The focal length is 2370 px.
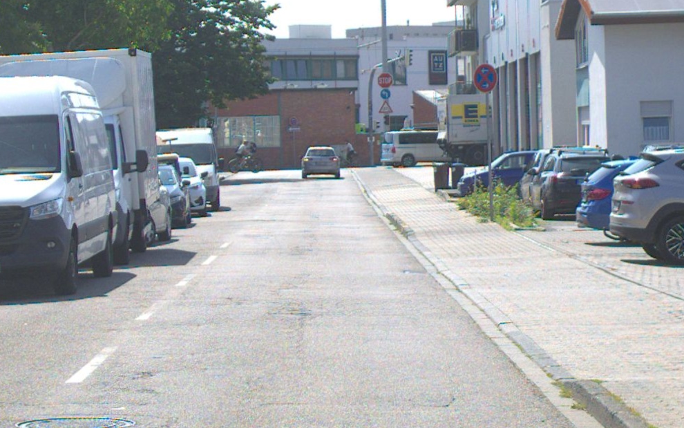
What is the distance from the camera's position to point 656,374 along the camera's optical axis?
1679cm

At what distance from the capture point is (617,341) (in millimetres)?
19426

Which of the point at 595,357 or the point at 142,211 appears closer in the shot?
the point at 595,357

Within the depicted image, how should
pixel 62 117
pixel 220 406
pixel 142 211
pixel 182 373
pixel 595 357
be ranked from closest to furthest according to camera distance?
pixel 220 406 → pixel 182 373 → pixel 595 357 → pixel 62 117 → pixel 142 211

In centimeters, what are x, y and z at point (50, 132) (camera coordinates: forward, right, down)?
(2873, -354, -99)

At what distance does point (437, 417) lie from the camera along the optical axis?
14428 millimetres

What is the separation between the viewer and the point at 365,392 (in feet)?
52.1

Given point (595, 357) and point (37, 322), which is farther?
point (37, 322)

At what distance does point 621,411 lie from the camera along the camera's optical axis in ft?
45.1

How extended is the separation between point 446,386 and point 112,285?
12981mm

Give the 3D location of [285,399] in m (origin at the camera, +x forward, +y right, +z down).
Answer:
(15.24, -0.37, 1.19)

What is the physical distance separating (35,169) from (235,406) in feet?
42.5

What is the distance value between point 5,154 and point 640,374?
13551mm

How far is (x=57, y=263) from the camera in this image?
26.6 m

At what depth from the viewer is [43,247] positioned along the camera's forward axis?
26.5 m

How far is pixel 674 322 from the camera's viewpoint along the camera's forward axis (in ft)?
71.6

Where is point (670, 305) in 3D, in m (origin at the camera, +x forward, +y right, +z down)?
(23.78, 3.30, 0.92)

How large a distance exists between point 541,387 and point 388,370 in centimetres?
164

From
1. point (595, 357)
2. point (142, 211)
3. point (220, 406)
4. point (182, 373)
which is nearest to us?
point (220, 406)

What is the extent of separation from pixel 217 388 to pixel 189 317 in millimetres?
7032

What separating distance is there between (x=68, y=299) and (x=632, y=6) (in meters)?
47.1

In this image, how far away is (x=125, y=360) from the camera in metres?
18.4

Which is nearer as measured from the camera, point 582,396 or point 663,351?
point 582,396
